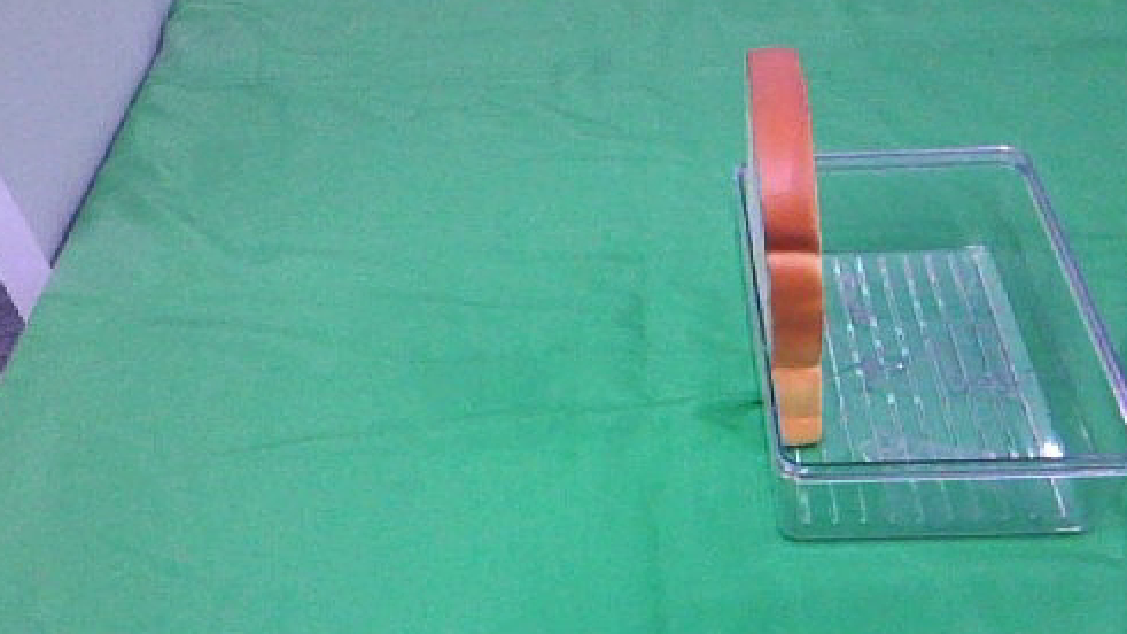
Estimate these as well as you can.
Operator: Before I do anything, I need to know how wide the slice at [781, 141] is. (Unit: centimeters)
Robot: 1.9cm
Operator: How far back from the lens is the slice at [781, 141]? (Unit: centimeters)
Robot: 39.8cm
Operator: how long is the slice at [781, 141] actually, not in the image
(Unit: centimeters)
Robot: 15.2cm
